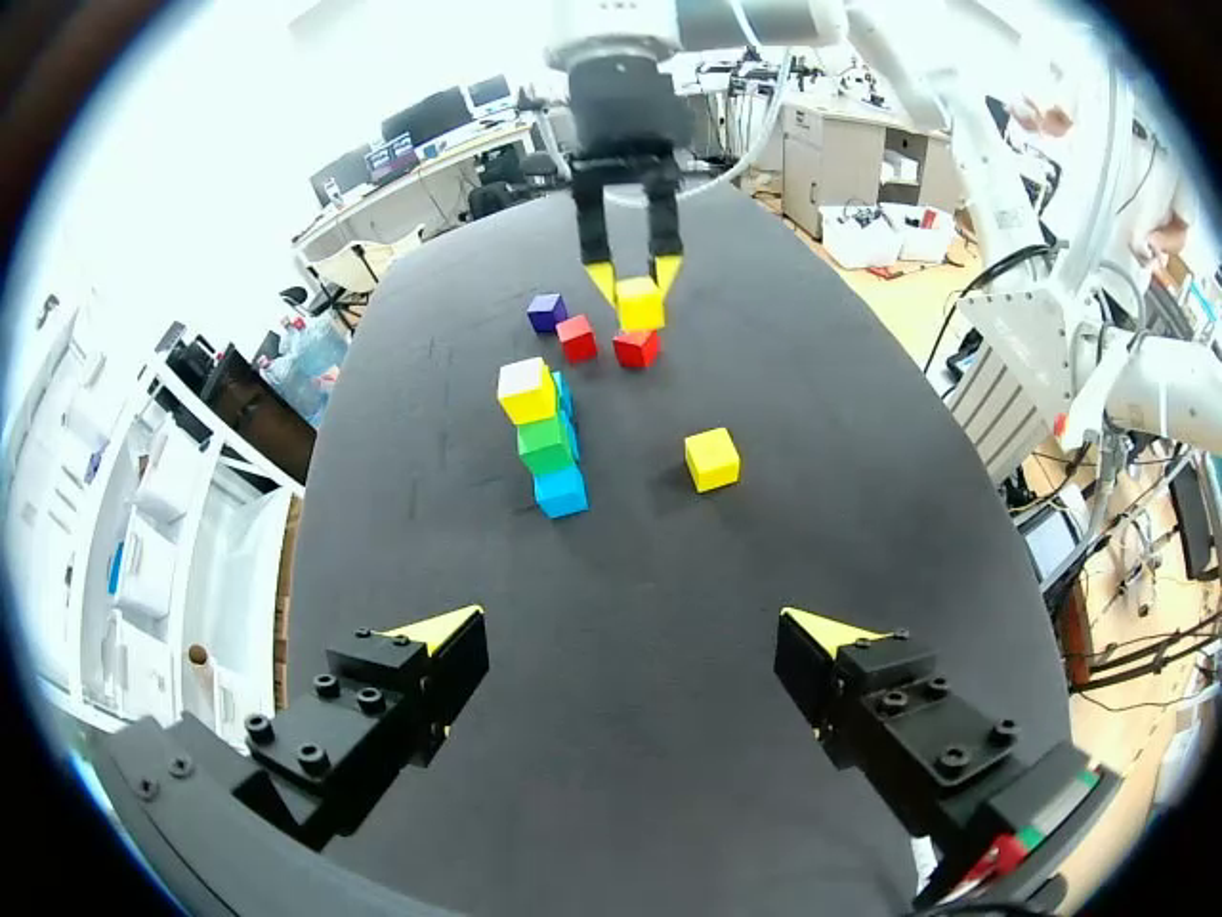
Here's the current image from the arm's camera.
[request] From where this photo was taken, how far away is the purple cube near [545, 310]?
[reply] Around 15 inches.
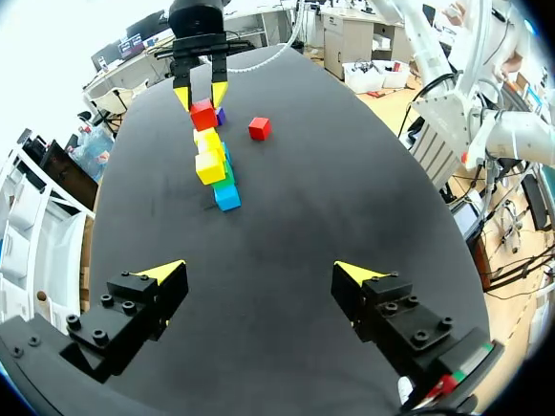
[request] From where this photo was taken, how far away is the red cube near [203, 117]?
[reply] Around 10 inches.
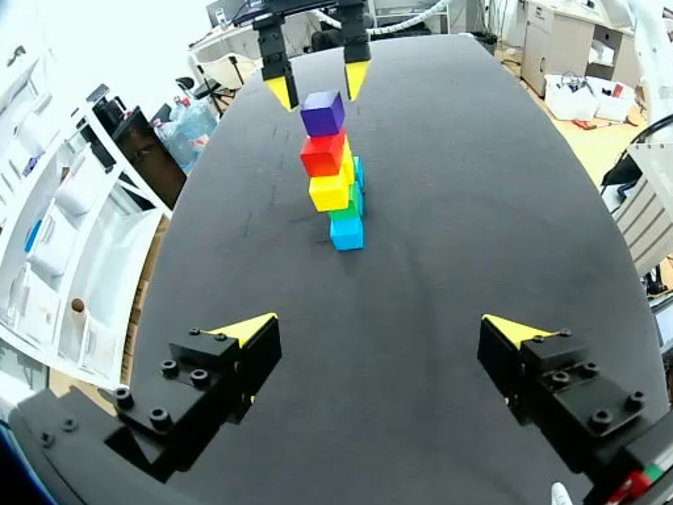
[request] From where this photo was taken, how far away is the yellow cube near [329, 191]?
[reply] Around 10 inches.
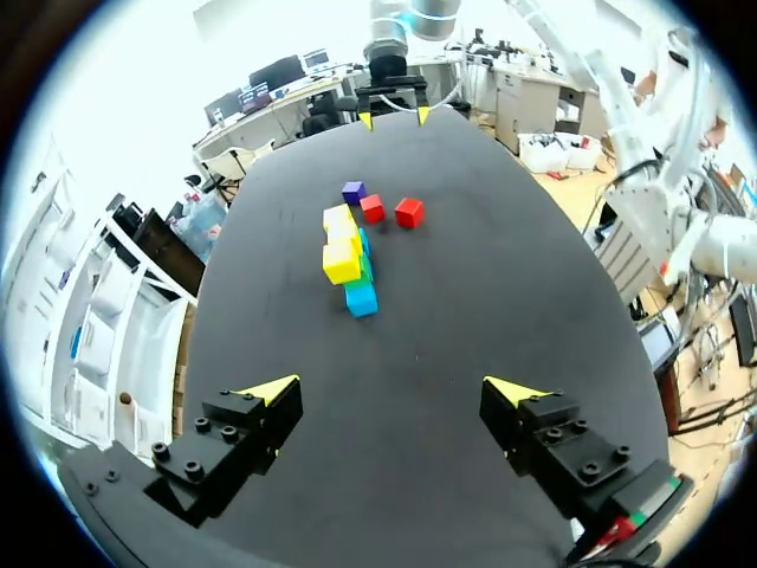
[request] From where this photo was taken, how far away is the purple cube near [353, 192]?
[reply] Around 16 inches.
